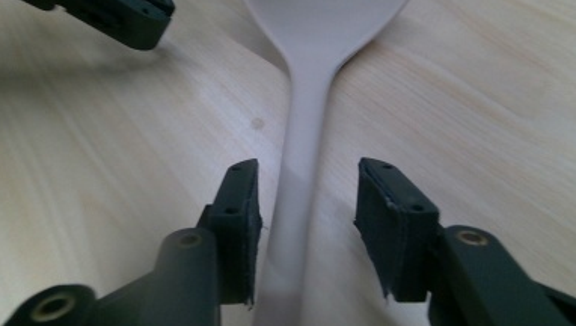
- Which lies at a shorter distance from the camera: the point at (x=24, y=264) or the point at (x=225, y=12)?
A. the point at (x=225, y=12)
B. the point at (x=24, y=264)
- B. the point at (x=24, y=264)
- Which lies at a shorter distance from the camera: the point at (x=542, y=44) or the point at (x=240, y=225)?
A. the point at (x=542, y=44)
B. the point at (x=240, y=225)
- B. the point at (x=240, y=225)
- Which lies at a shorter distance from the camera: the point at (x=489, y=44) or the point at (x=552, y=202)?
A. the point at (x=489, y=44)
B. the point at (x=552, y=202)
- B. the point at (x=552, y=202)
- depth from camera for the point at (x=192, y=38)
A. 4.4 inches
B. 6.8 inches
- B. 6.8 inches
